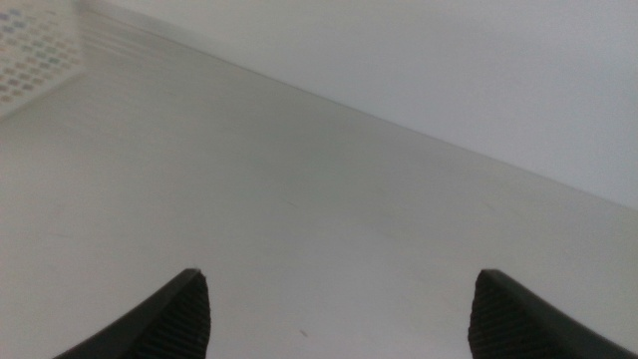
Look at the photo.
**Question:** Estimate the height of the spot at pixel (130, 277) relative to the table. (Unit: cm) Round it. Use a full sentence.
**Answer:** Measured up from the table, the spot at pixel (130, 277) is at 0 cm.

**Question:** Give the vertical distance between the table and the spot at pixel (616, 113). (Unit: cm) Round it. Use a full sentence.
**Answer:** The spot at pixel (616, 113) is 12 cm above the table.

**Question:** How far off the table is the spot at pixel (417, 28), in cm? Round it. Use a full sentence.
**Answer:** The spot at pixel (417, 28) is 15 cm above the table.

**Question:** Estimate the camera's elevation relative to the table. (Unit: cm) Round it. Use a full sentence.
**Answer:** The lens's height over the table is 38 cm.

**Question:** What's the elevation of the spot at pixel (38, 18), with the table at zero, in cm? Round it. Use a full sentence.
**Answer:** Measured up from the table, the spot at pixel (38, 18) is at 12 cm.

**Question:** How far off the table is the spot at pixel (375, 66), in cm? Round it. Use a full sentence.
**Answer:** Measured up from the table, the spot at pixel (375, 66) is at 8 cm.

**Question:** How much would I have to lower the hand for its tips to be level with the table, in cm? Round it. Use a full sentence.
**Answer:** The tool tip's height over the table is 28 cm.

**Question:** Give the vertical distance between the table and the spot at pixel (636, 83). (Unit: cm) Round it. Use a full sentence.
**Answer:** Measured up from the table, the spot at pixel (636, 83) is at 16 cm.

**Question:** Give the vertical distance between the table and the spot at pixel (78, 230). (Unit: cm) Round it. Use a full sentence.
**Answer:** Relative to the table, the height of the spot at pixel (78, 230) is 0 cm.

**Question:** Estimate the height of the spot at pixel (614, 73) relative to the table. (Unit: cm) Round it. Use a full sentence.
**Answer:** Relative to the table, the height of the spot at pixel (614, 73) is 16 cm.

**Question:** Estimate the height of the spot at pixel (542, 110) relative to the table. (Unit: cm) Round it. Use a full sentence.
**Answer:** Measured up from the table, the spot at pixel (542, 110) is at 9 cm.

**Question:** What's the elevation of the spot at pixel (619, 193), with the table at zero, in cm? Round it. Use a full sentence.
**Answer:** The spot at pixel (619, 193) is 2 cm above the table.

